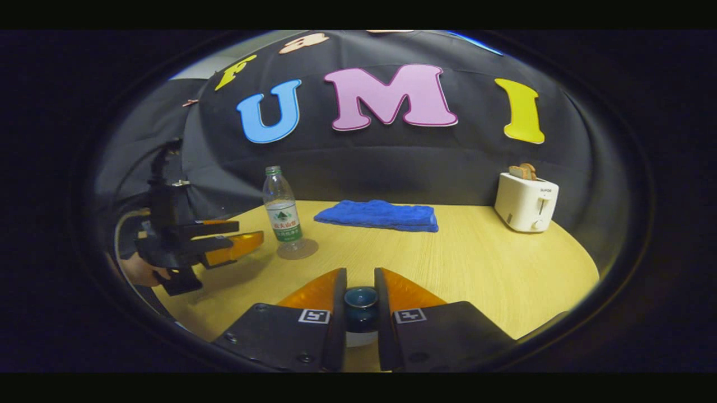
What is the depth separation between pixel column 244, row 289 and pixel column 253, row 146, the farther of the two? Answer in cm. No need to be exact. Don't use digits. Thirty-six centimetres.
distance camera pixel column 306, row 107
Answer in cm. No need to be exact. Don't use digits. Fifty centimetres.
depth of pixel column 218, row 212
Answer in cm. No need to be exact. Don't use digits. Sixty-four centimetres.
